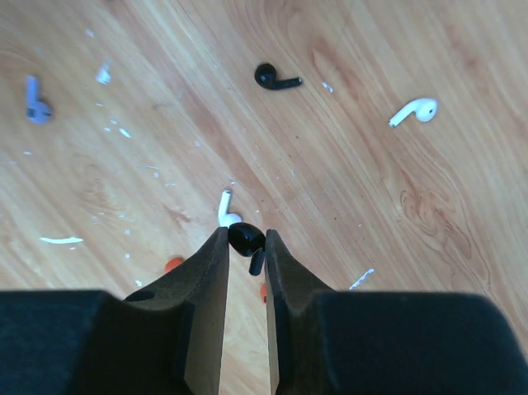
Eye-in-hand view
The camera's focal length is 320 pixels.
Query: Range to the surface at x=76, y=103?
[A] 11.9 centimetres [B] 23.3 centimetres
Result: [B]
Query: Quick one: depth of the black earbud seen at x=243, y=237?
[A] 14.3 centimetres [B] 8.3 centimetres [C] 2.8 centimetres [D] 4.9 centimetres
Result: [A]
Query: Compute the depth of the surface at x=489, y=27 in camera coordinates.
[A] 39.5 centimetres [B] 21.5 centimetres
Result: [B]
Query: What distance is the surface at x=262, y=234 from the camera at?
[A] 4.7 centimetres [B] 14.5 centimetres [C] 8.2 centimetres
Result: [B]
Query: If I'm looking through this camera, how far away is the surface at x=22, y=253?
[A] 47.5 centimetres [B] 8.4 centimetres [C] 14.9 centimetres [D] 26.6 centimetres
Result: [D]
